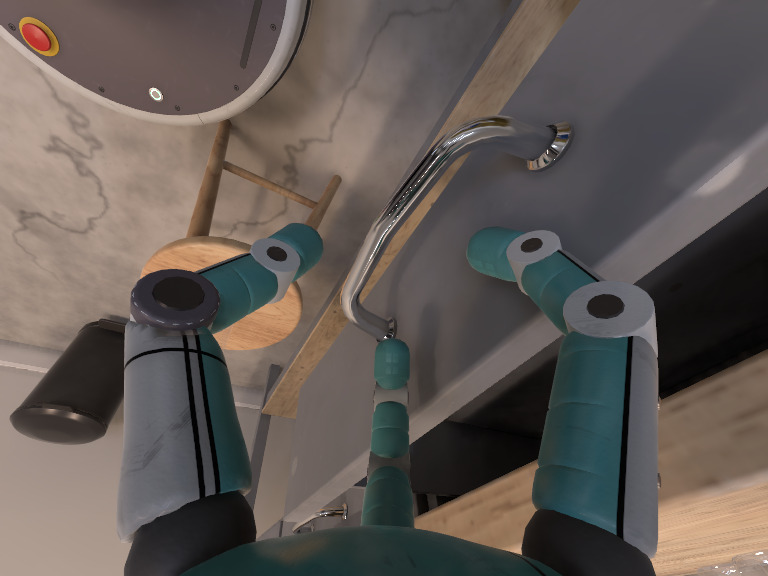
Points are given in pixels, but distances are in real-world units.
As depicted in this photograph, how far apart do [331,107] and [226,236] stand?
0.524m

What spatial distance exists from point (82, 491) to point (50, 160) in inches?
42.55

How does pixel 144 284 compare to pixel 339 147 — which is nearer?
pixel 144 284

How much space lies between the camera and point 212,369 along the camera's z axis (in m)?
0.057

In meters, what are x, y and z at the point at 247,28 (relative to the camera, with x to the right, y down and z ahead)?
(-0.217, -0.412, 0.501)

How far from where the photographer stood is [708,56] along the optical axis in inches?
3.39

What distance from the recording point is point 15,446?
1.079m

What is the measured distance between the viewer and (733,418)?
124 mm

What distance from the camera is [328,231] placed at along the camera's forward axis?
103.8cm

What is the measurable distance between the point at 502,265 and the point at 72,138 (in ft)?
3.754

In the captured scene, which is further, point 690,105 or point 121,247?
point 121,247

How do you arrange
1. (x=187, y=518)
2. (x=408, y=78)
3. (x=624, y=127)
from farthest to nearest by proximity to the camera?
1. (x=408, y=78)
2. (x=624, y=127)
3. (x=187, y=518)

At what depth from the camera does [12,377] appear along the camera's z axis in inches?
46.98

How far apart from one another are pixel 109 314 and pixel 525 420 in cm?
146.4

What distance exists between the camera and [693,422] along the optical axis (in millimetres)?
133

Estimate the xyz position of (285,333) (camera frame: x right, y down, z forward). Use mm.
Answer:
(-214, 99, 684)

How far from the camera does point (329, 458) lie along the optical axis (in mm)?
214

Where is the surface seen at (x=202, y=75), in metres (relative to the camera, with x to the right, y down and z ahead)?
(-0.309, -0.362, 0.537)

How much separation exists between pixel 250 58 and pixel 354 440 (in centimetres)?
61.7

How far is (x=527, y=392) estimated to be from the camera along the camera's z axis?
373 millimetres

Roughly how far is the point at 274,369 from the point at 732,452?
5.043 ft

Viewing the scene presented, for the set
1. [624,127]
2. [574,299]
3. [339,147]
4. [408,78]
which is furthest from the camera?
[339,147]

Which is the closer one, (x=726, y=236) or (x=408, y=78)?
(x=726, y=236)
